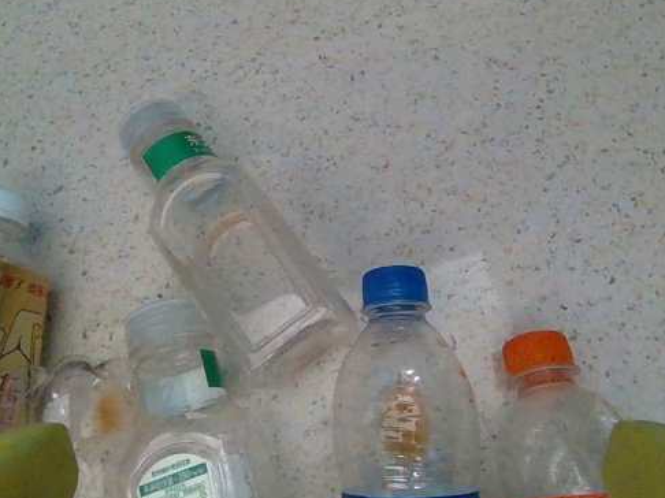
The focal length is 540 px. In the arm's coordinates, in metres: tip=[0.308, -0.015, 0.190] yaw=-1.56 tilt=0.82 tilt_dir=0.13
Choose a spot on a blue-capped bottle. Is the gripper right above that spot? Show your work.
Blue-capped bottle: at (409, 437)
Going straight down, the gripper lands at: (377, 449)
Offset right in the picture ≈ 0.012 m
Offset up in the picture ≈ 0.005 m
Picture right, in the arm's axes = (cos(yaw), sin(yaw)) = (cos(-1.56), sin(-1.56)) = (0.011, -1.000)
Picture up, in the arm's axes = (-sin(yaw), cos(yaw)) = (1.000, 0.011)
Move = offset right * picture right + offset up * picture up = 0.012 * (0.011, -1.000) + 0.005 * (1.000, 0.011) = (0.005, -0.012) m
New position = tip + move = (0.308, -0.015) + (0.005, -0.012) = (0.313, -0.027) m
Length of the move = sqrt(0.005^2 + (-0.012)^2) = 0.013 m
Lined up (within 0.02 m)? 0.013 < 0.02, so yes
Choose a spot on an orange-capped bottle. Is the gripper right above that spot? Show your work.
Orange-capped bottle: at (556, 464)
Going straight down, the gripper lands at: (377, 449)
Offset right in the picture ≈ 0.067 m
Offset up in the picture ≈ -0.006 m
Picture right, in the arm's axes = (cos(yaw), sin(yaw)) = (cos(-1.56), sin(-1.56)) = (0.011, -1.000)
Picture up, in the arm's axes = (-sin(yaw), cos(yaw)) = (1.000, 0.011)
Move = offset right * picture right + offset up * picture up = 0.067 * (0.011, -1.000) + (-0.006) * (1.000, 0.011) = (-0.005, -0.067) m
New position = tip + move = (0.308, -0.015) + (-0.005, -0.067) = (0.303, -0.082) m
Length of the move = sqrt((-0.005)^2 + (-0.067)^2) = 0.067 m
Lined up (within 0.02 m)? 0.067 >= 0.02, so no
